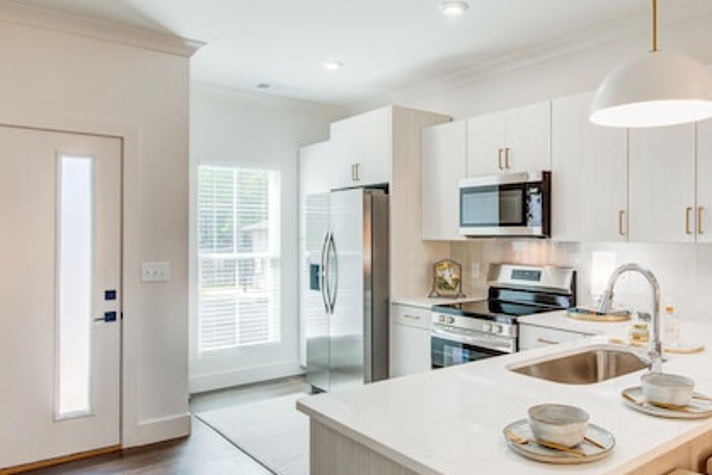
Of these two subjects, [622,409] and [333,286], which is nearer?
[622,409]

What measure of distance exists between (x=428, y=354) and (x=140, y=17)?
9.19 feet

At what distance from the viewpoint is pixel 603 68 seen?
11.0ft

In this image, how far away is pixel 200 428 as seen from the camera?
4.20 metres

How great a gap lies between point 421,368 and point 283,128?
8.97 feet

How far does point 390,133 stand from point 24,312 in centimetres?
256

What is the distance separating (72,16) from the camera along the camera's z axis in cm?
353

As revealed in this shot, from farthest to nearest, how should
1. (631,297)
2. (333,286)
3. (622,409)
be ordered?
(333,286) → (631,297) → (622,409)

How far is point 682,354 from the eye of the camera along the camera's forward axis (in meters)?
2.24

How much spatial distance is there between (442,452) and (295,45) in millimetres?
3163

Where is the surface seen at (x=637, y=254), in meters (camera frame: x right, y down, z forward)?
(1.68, 0.10, 3.19)

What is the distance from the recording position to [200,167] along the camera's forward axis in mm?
5059

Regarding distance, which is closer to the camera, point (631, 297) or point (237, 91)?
point (631, 297)

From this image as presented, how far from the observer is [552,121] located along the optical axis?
333cm

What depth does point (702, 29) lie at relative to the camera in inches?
112

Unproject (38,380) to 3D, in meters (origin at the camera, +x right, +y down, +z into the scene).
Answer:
(-1.83, 0.83, 3.58)

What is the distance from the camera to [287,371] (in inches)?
218

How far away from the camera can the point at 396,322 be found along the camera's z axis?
4.22 m

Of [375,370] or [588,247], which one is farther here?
[375,370]

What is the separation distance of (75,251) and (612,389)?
3182 millimetres

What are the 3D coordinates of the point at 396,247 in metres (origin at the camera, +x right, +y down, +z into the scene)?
(0.31, 0.07, 4.21)

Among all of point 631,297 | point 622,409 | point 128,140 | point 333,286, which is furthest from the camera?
point 333,286

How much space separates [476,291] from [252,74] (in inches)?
98.5
